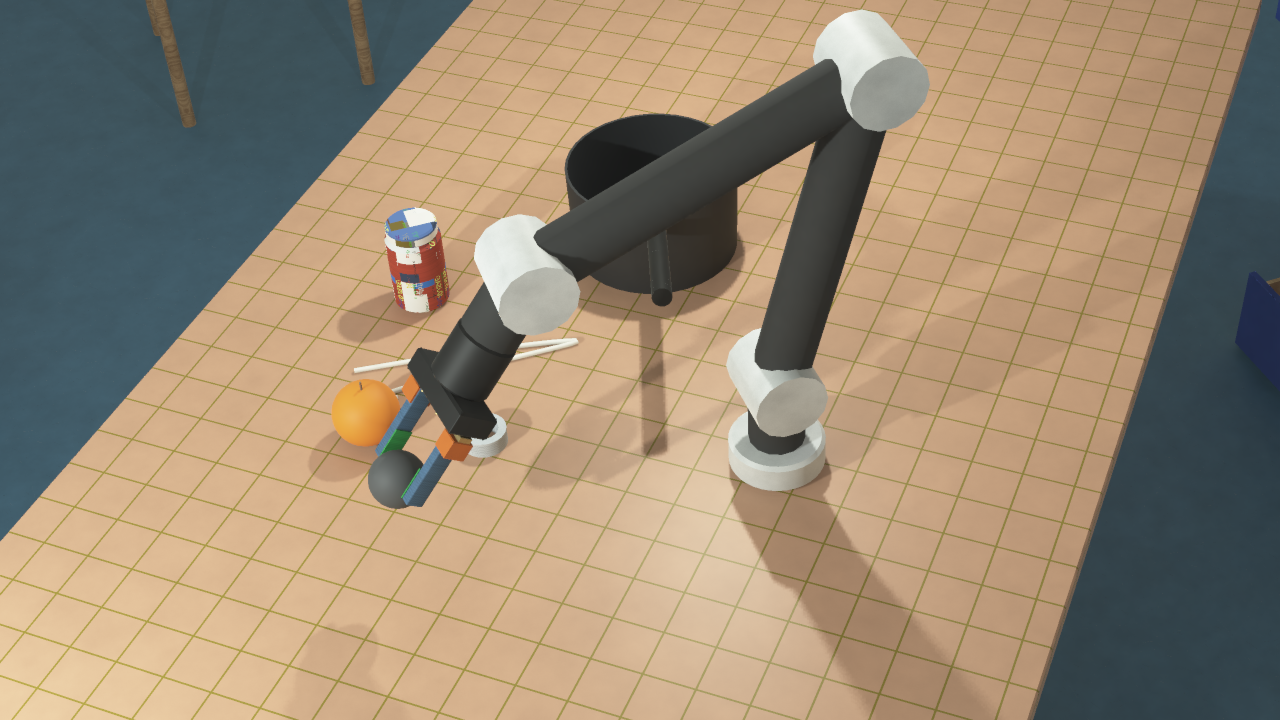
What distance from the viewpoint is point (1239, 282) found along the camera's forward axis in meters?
3.407

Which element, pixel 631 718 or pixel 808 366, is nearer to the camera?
pixel 631 718

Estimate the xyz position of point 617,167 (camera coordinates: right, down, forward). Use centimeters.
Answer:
(-2.7, -23.2, 231.4)

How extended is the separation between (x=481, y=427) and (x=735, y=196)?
562 millimetres

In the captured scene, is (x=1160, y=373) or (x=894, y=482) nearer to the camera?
(x=894, y=482)

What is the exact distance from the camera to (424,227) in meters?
2.143

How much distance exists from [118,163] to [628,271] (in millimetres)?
1983

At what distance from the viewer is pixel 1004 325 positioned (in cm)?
213.8

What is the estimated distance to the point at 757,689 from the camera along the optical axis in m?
1.777

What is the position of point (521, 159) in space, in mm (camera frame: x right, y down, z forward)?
(-150, -253, 2421)

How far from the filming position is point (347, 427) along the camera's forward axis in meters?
2.007

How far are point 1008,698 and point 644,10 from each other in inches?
49.51

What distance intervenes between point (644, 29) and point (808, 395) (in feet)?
2.954

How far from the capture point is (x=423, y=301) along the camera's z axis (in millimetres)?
2188

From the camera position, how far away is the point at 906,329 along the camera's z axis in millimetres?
2142

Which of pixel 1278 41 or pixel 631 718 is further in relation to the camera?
pixel 1278 41

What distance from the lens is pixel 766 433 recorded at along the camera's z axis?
193.9cm
